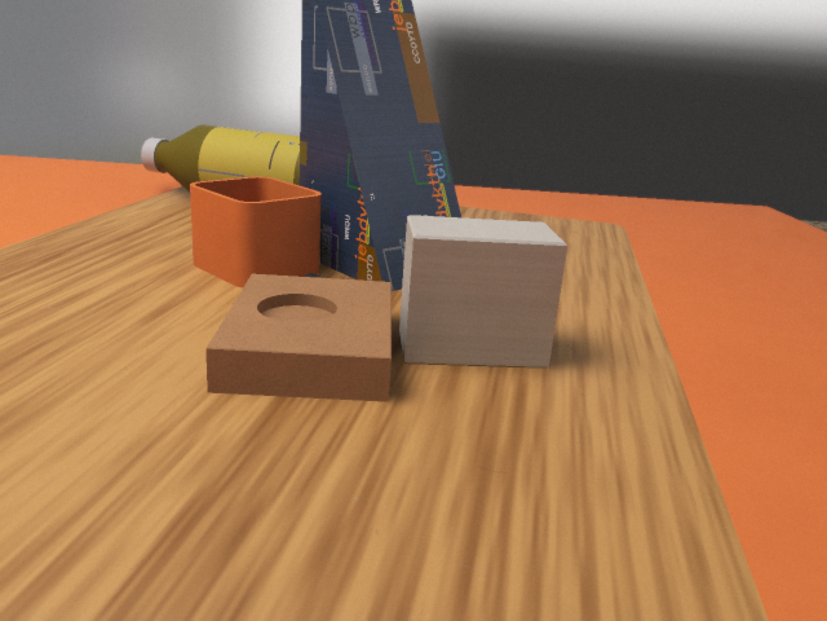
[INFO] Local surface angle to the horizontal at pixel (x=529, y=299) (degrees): 90 deg
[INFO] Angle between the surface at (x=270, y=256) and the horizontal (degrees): 90 deg
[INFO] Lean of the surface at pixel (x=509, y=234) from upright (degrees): 89 deg
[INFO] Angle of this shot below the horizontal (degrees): 21 deg
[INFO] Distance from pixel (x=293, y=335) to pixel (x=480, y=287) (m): 0.09 m
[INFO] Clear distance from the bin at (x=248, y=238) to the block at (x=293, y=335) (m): 0.03 m
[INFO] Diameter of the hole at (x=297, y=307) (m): 0.04 m
